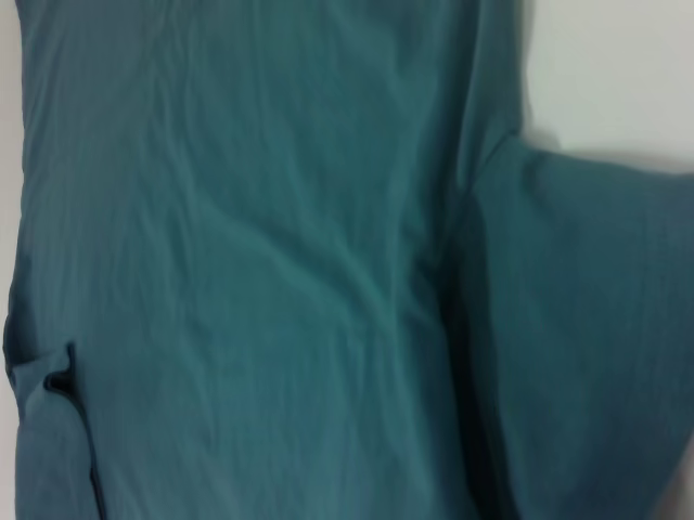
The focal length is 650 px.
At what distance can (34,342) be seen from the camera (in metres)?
0.551

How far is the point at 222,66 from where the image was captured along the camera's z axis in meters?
0.397

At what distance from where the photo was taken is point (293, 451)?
310mm

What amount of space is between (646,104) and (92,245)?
0.409m

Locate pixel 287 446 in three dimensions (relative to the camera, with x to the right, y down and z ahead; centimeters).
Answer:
(-3.1, 8.8, 31.3)

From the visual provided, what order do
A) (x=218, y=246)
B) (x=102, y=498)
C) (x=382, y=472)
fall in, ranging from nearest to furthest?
(x=382, y=472), (x=218, y=246), (x=102, y=498)

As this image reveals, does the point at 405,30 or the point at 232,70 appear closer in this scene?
the point at 405,30

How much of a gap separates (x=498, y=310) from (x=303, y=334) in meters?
0.110

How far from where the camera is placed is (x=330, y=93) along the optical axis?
12.67 inches

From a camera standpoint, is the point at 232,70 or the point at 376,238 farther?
the point at 232,70

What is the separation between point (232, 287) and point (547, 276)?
0.190 metres

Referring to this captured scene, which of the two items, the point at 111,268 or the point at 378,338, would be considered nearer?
the point at 378,338

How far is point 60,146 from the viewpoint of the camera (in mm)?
569

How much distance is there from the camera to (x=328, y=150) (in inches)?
12.51

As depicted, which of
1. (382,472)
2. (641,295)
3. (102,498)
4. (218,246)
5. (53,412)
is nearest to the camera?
(641,295)

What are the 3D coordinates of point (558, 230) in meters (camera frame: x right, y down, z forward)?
(0.070, -0.011, 0.227)

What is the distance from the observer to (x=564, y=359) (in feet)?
0.720

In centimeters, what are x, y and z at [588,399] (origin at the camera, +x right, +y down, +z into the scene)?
(7.5, 4.4, 21.3)

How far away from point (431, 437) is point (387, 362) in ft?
0.125

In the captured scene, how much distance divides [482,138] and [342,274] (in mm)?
90

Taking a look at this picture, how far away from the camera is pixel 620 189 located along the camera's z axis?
0.214 m

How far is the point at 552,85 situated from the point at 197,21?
0.270 meters

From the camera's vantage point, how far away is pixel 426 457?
0.798 feet
